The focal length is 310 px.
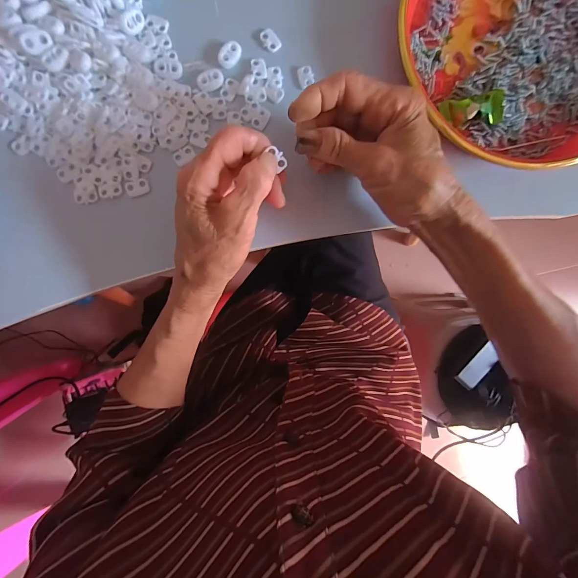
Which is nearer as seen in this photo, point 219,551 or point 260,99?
point 219,551

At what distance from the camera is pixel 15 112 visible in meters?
0.241

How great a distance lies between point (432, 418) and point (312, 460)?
1.966 ft

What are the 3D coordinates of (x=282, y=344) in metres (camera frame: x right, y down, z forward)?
(-0.008, 0.070, 0.393)

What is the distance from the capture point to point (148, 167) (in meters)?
0.260

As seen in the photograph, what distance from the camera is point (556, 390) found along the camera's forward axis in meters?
0.236

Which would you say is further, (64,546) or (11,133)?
(11,133)

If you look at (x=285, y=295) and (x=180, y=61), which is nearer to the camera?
(x=180, y=61)

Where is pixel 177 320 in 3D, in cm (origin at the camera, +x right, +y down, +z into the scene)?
(-8.3, 2.3, 23.3)

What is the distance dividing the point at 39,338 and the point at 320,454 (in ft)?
3.178

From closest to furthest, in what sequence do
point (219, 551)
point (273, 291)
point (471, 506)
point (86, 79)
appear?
1. point (219, 551)
2. point (471, 506)
3. point (86, 79)
4. point (273, 291)

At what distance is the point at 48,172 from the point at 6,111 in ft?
0.174

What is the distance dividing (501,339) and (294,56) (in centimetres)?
29.2

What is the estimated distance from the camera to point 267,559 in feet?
0.527

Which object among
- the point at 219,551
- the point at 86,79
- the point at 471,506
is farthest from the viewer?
the point at 86,79

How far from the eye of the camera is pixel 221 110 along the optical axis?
26.2 cm

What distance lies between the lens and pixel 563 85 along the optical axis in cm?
26.4

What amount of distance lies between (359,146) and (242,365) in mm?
270

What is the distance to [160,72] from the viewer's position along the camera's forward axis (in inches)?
9.99

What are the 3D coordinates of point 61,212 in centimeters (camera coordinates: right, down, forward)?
(-18.6, -6.2, 25.4)

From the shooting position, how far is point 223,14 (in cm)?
26.0

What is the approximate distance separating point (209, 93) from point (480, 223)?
0.769ft

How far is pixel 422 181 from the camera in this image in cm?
19.6
